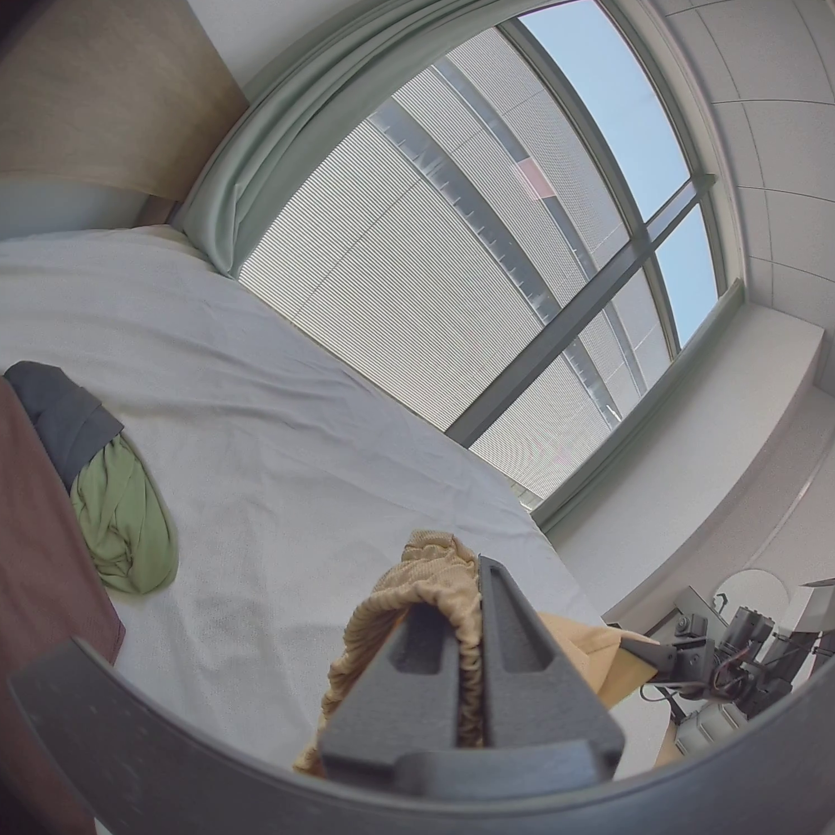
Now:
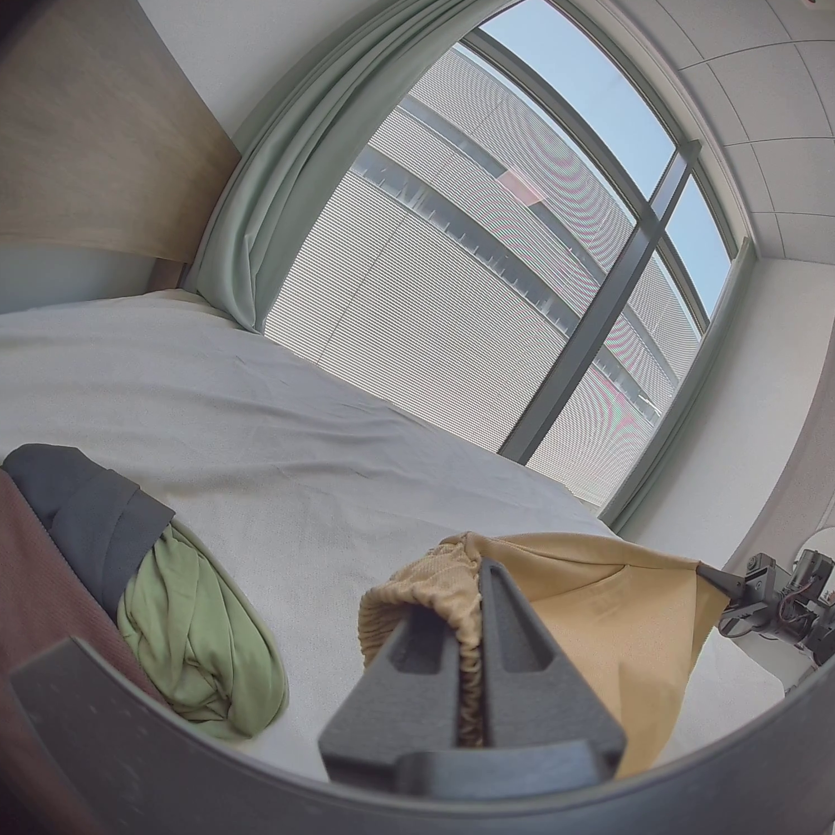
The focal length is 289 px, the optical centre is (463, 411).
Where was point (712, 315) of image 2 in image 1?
[685, 342]
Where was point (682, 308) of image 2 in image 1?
[657, 329]
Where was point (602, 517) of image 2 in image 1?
[535, 512]
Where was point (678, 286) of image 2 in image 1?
[657, 307]
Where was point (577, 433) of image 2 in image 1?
[526, 427]
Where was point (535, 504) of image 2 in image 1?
[461, 483]
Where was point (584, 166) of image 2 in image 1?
[589, 172]
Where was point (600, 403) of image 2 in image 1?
[554, 403]
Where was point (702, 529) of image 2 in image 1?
[630, 542]
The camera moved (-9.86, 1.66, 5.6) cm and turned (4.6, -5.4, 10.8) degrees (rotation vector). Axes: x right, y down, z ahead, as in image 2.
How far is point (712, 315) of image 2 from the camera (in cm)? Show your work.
In image 1: (685, 342)
Lens distortion: too large to triangulate
Estimated depth ≈ 174.3 cm
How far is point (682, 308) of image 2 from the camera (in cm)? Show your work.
In image 1: (657, 329)
Lens distortion: too large to triangulate
Estimated depth ≈ 166.2 cm
